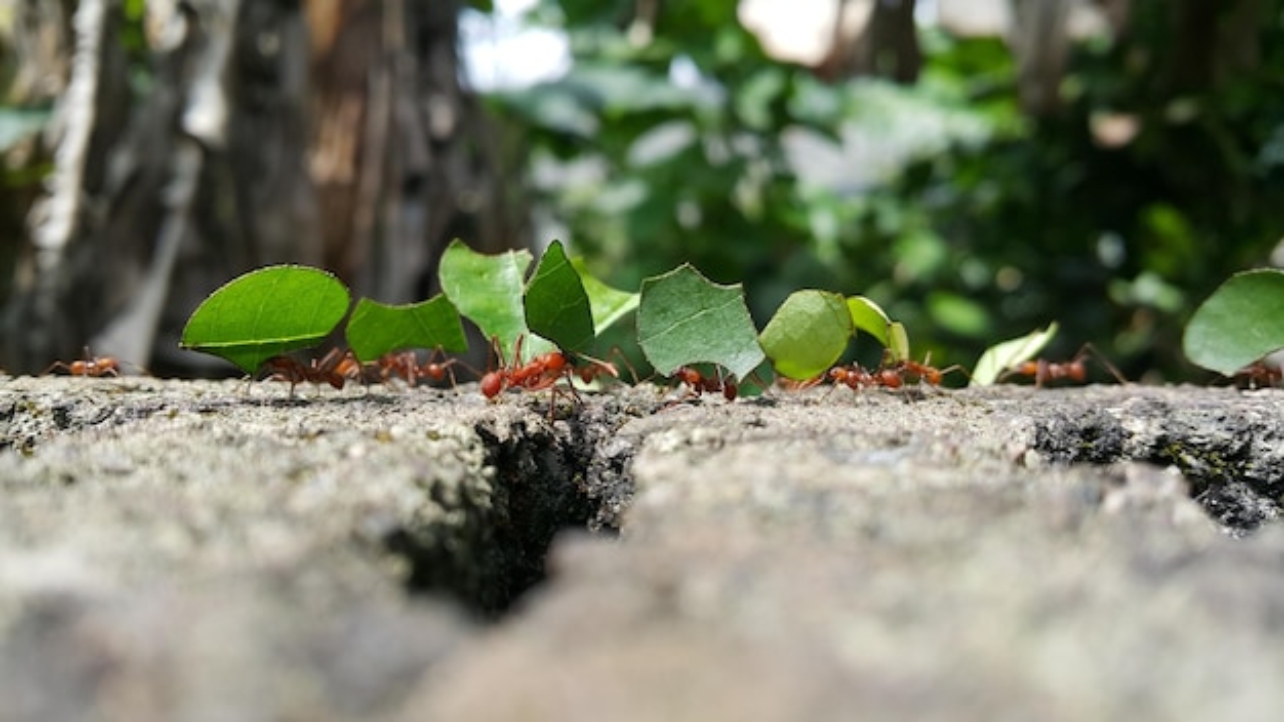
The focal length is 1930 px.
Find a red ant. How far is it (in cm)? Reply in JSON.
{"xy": [540, 374], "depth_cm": 16.7}
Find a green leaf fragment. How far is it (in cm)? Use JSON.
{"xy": [267, 314], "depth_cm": 15.6}
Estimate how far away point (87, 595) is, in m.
0.103
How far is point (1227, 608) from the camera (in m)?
0.104
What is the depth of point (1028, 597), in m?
0.103
